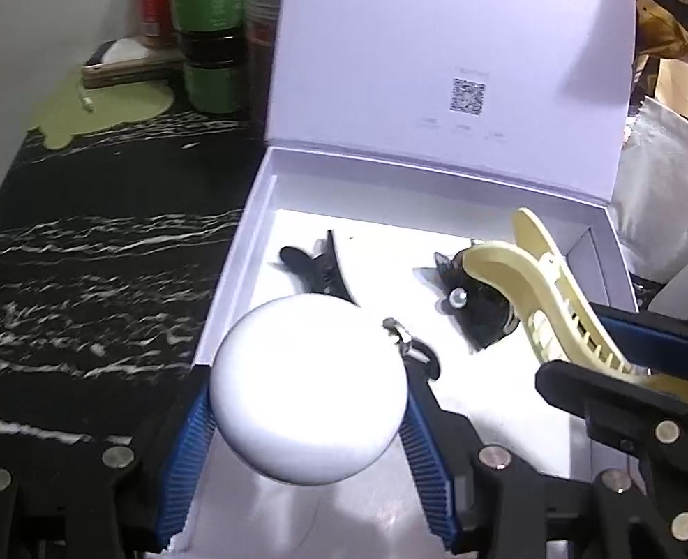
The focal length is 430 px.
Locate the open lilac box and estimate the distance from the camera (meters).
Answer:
(245,222), 0.214 meters

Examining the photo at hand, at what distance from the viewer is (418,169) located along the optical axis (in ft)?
0.795

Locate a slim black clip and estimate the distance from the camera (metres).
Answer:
[319, 264], 0.242 metres

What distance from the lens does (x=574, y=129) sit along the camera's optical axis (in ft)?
0.736

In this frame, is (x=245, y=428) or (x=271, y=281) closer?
(x=245, y=428)

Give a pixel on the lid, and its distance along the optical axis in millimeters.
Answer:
(455,20), 206 millimeters

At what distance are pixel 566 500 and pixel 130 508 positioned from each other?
3.26 inches

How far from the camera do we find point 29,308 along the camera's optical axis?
230 millimetres

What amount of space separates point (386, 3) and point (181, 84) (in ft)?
0.816

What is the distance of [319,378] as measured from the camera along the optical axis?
9.5cm

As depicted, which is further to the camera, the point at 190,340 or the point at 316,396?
the point at 190,340

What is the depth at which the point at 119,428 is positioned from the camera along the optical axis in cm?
19.9

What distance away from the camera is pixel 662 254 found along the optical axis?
0.875ft

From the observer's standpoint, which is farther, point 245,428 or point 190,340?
point 190,340

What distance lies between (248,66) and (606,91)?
25.4 cm

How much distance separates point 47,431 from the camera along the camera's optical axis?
0.190 meters

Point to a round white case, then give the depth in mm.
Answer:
[310, 390], 94 mm

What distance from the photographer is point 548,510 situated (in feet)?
0.218

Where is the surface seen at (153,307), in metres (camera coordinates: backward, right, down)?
(-0.242, -0.115, 0.018)

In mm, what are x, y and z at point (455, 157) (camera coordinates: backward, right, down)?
(-237, 66, -70)

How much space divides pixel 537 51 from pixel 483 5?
1.63 inches
